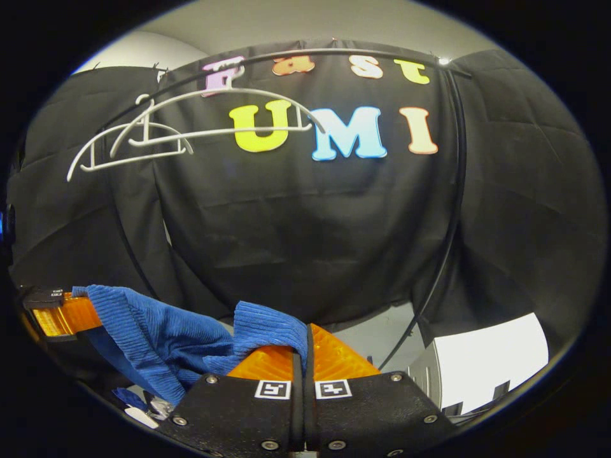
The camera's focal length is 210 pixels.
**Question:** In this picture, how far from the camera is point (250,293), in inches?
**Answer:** 46.1

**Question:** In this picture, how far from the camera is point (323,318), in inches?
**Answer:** 48.8

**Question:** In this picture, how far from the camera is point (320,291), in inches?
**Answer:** 45.7

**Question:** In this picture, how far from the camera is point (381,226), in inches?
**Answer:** 39.6

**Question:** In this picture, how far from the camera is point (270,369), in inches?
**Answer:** 3.0

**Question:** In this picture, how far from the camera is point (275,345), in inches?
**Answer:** 4.0

